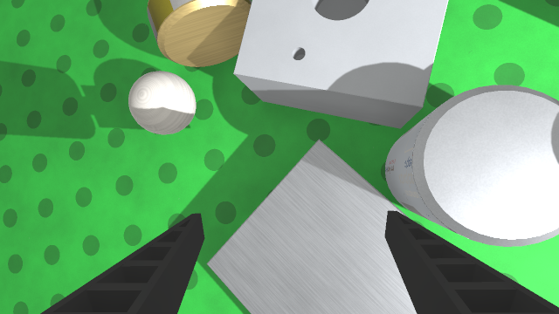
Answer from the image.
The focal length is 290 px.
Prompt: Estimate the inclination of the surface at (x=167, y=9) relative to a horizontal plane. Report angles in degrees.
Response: About 16 degrees.

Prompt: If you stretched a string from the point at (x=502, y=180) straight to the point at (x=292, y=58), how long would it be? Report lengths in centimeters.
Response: About 13.4 cm.

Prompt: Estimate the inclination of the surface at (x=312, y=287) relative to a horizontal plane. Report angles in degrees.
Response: About 0 degrees.

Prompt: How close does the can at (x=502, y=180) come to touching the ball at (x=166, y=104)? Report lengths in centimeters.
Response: About 17.2 cm.

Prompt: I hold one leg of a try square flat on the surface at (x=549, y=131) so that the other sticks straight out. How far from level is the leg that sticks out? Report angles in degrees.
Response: About 90 degrees.

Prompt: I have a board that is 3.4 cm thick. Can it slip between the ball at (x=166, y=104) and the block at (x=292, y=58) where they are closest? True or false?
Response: True.

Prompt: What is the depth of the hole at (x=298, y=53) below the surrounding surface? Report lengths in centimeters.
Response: About 1.1 cm.

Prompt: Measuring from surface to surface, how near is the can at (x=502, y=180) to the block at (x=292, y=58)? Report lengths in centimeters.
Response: About 0.6 cm.

